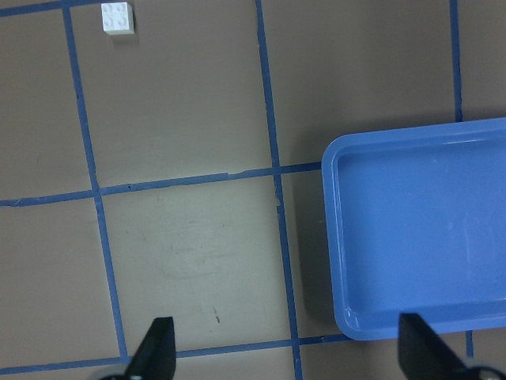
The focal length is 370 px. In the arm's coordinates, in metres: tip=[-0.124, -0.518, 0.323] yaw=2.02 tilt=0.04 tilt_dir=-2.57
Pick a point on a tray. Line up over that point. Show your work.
Tray: pixel (415, 195)
Going straight down, the gripper lands at: (267, 215)
Offset right in the image: about 0.194 m
Offset up in the image: about 0.023 m
Image right, in the arm's axes = (cos(yaw), sin(yaw)) = (cos(2.02), sin(2.02)) = (-0.434, 0.901)
Image up, in the arm's axes = (-sin(yaw), cos(yaw)) = (-0.901, -0.434)
Move = offset right * image right + offset up * image up = 0.194 * (-0.434, 0.901) + 0.023 * (-0.901, -0.434) = (-0.105, 0.165) m
Target = tip + move = (-0.124, -0.518) + (-0.105, 0.165) = (-0.229, -0.353) m
Length of the move = sqrt((-0.105)^2 + 0.165^2) = 0.196 m
Lined up already (within 0.02 m)? 0.196 >= 0.02, so no
